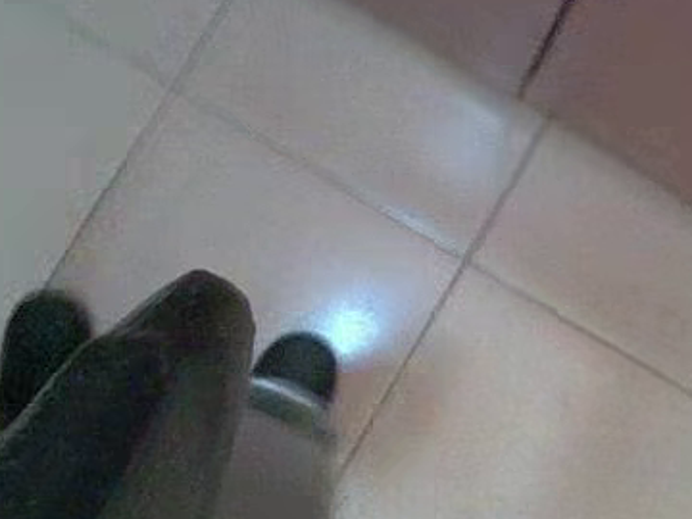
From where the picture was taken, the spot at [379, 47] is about 65.9 centimetres away.
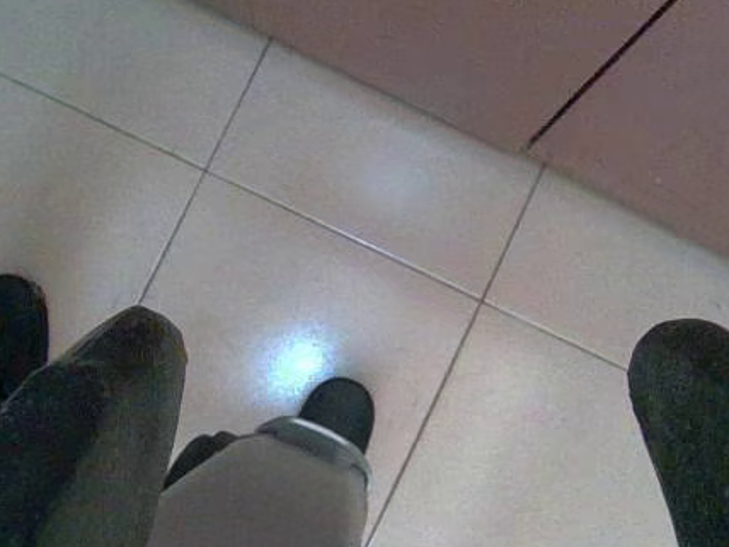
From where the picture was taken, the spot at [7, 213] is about 64.9 centimetres away.
